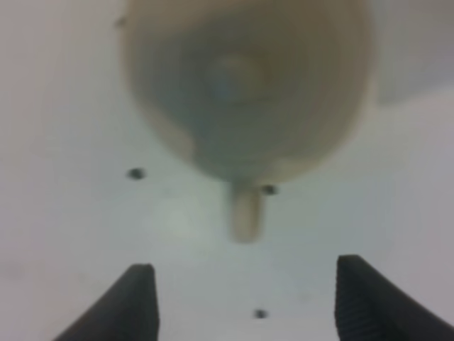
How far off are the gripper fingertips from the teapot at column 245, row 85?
approx. 5 inches
